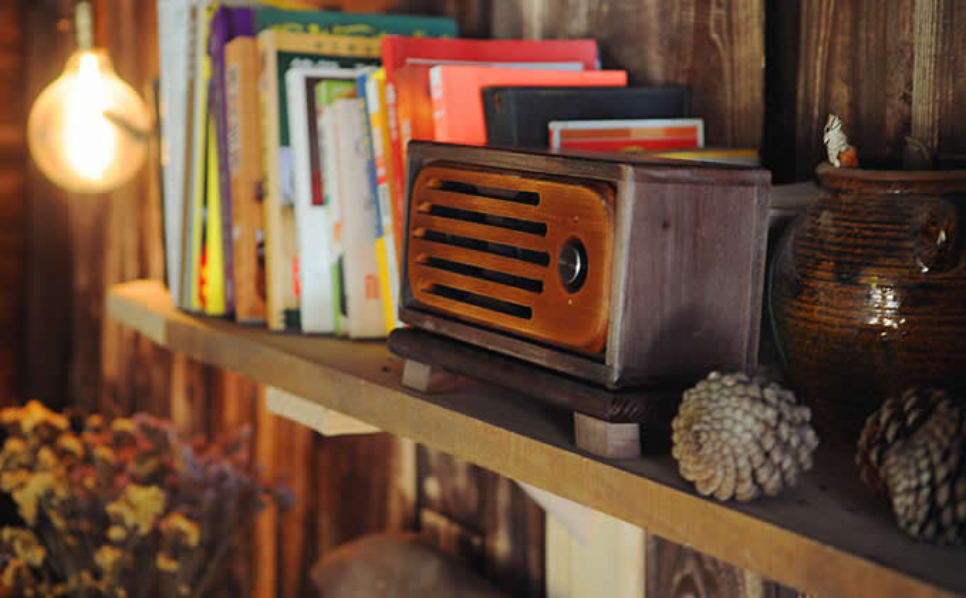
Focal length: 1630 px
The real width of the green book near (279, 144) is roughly 18 cm.
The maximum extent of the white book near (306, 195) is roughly 21 cm.
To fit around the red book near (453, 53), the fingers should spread 16 cm.
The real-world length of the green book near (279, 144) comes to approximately 25 cm.
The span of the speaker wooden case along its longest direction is 21 cm.
